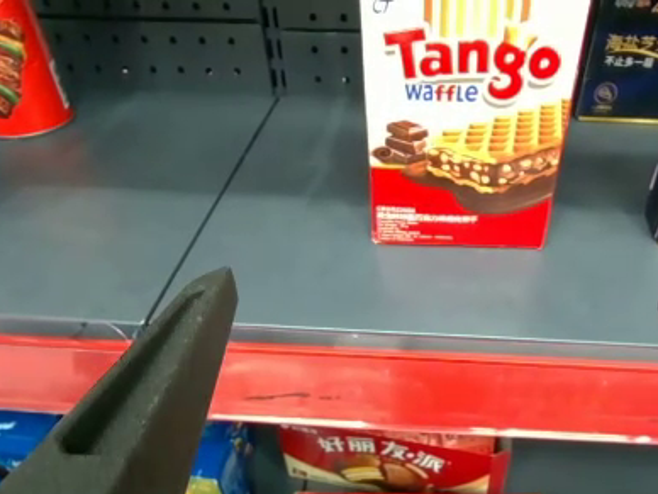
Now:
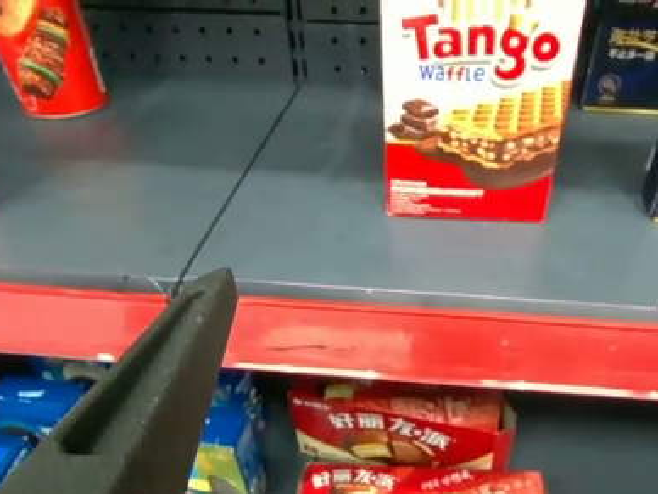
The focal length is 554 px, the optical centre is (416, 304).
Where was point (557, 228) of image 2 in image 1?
[556, 254]
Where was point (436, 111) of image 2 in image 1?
[425, 133]
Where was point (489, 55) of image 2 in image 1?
[482, 72]
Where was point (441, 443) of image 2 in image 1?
[435, 466]
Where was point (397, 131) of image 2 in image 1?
[382, 155]
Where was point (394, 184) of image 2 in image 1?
[380, 210]
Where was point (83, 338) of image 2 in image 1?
[41, 391]
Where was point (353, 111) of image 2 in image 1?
[336, 124]
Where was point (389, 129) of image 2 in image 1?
[373, 153]
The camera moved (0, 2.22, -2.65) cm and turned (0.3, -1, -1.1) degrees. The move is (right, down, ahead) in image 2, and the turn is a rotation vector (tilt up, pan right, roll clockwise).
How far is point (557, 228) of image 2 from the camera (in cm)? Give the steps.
Same point in image 1: (556, 254)
Lens distortion: small
With the camera's turn undone = (556, 254) rotated by (-0.3, 1, 1.1) degrees = (567, 260)
Shift in y = 260 - 228 = 32 px
Pixels from centre = 260 - 304 = -44 px
Depth = (focal length * move down - pixels from centre * move ahead) / shift = (554 * 2.22 - (-44) * (-2.65)) / 32 = (1229.88 - 116.6) / 32 = 1113.28 / 32 = 34.8 cm
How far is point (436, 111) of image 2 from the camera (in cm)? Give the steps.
Same point in image 1: (425, 133)
Lens distortion: small
With the camera's turn undone = (425, 133) rotated by (-0.3, 1, 1.1) degrees = (438, 136)
Shift in y = 136 - 111 = 25 px
Pixels from centre = 136 - 304 = -168 px
Depth = (focal length * move down - pixels from centre * move ahead) / shift = (554 * 2.22 - (-168) * (-2.65)) / 25 = (1229.88 - 445.2) / 25 = 784.68 / 25 = 31.4 cm
